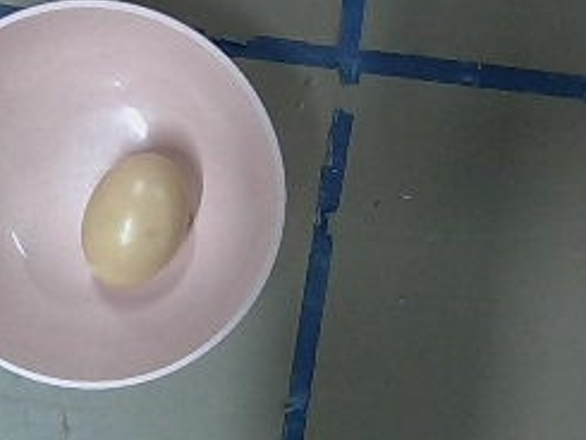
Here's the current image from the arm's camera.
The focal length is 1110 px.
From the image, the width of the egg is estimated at 4.1 cm.
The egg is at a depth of 46.2 cm.
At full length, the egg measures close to 6.0 cm.
